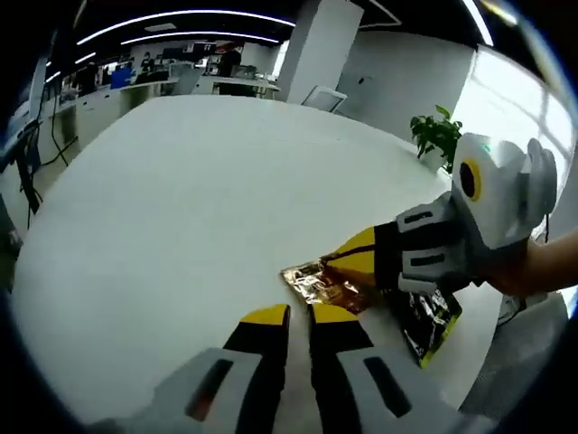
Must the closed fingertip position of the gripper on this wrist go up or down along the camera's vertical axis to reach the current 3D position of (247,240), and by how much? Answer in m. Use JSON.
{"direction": "up", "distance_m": 0.028}

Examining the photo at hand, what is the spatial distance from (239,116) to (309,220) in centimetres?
44.0

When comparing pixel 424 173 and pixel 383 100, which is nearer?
pixel 424 173

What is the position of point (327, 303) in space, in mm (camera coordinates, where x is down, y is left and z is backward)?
(71, -29, -143)

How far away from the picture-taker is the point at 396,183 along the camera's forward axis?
0.396m

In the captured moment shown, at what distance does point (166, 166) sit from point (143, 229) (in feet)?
0.403

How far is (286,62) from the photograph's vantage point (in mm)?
2214

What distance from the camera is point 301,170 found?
306 mm

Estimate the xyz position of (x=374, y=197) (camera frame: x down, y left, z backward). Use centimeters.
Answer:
(-3.3, -14.1, -30.6)

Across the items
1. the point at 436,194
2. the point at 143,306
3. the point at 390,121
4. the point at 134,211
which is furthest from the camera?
the point at 390,121

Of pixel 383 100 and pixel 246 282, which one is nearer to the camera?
pixel 246 282

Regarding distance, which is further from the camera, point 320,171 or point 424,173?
point 424,173

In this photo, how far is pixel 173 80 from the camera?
1407 millimetres

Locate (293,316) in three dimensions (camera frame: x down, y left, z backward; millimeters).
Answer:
(75, 0, -129)

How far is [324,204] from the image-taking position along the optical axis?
9.75 inches

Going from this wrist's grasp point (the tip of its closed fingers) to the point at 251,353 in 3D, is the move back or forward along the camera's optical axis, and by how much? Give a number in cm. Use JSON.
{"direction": "back", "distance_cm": 6.7}

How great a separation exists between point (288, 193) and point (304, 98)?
2.783m

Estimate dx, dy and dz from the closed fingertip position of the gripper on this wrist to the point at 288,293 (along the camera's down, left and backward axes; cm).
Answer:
(1.1, 0.1, -1.9)

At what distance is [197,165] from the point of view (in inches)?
9.60

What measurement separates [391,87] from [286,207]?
3.115 m

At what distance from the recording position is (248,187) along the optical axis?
0.767 feet

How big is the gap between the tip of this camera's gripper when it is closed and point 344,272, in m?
0.058

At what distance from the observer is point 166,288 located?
0.377ft

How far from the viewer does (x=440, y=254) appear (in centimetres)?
10.5

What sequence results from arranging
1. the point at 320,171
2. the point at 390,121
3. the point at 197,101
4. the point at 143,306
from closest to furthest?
the point at 143,306 → the point at 320,171 → the point at 197,101 → the point at 390,121

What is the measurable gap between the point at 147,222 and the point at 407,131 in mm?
2877

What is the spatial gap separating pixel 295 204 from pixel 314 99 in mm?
1077
